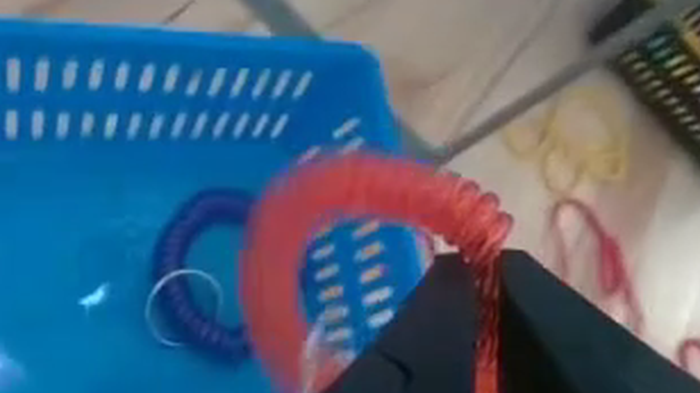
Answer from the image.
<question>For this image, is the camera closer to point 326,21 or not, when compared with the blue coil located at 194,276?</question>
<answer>No</answer>
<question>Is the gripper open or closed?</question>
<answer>It looks closed on the red coil.</answer>
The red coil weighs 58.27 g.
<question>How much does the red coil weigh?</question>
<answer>The red coil weighs 58.27 g.</answer>
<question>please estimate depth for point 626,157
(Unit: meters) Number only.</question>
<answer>0.390</answer>
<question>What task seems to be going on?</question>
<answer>The gripper seems to be moving a coiled loop into or out of the basket.</answer>
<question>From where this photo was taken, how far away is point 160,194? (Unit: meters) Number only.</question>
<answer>0.256</answer>
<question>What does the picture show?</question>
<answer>A dark gripper holds a red coiled loop over a plastic basket, with other colored loops and cords lying around.</answer>
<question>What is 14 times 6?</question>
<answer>It's 84.</answer>
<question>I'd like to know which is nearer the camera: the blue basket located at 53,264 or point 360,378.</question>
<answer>point 360,378</answer>
